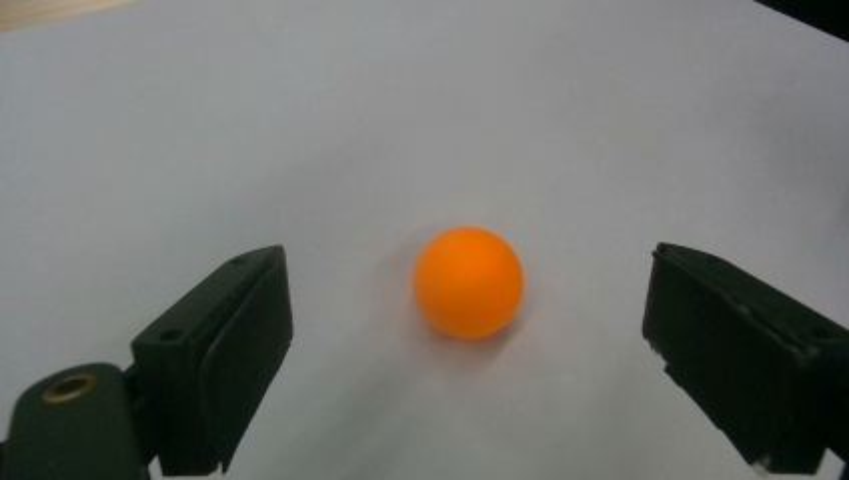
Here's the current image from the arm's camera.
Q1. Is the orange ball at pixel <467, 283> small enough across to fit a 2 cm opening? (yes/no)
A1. No

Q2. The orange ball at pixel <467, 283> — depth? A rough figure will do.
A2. Roughly 14 cm

